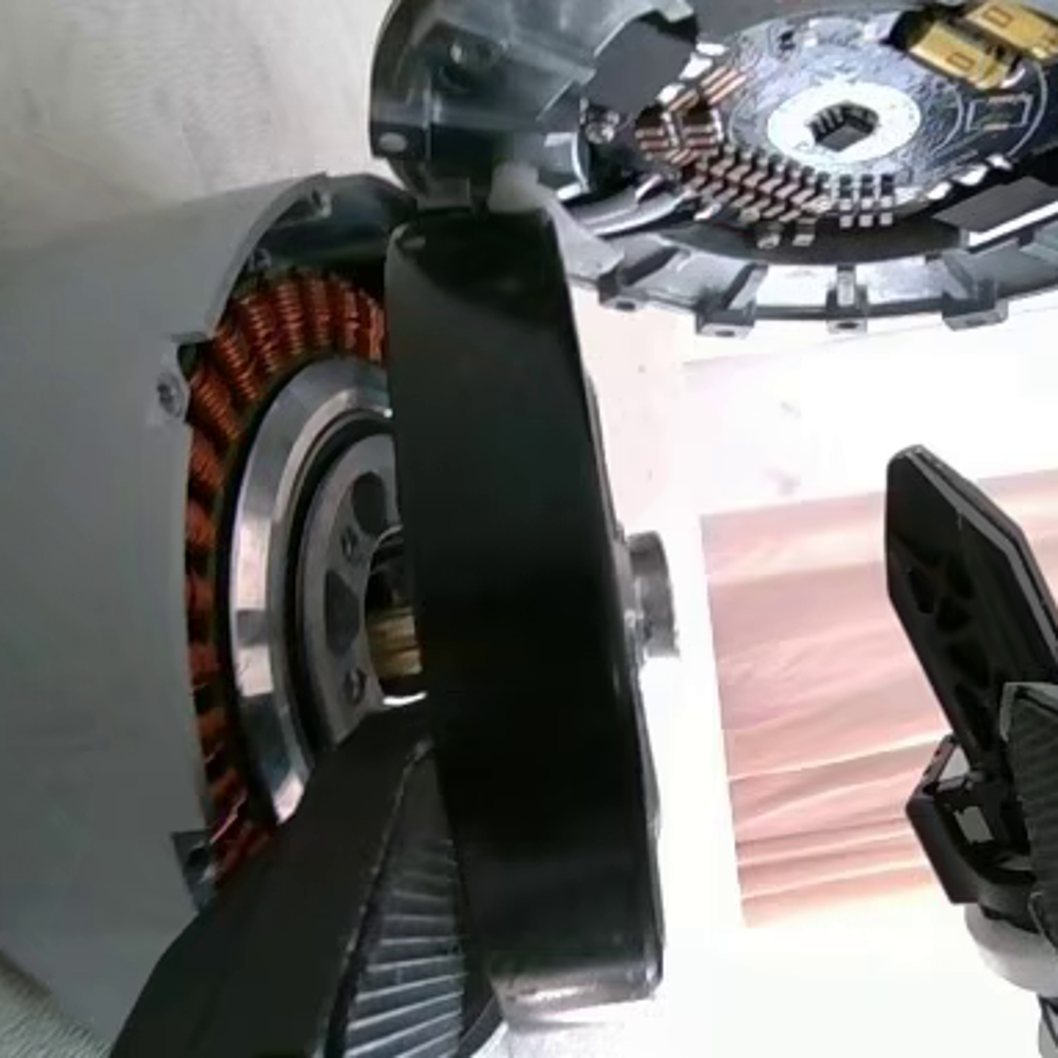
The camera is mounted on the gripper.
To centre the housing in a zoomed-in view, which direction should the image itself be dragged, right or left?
Right
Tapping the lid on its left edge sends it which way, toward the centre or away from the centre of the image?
Away from the centre
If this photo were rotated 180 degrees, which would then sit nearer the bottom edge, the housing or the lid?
The lid
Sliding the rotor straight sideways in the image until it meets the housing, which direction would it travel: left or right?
Left
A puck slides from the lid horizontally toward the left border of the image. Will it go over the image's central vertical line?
Yes
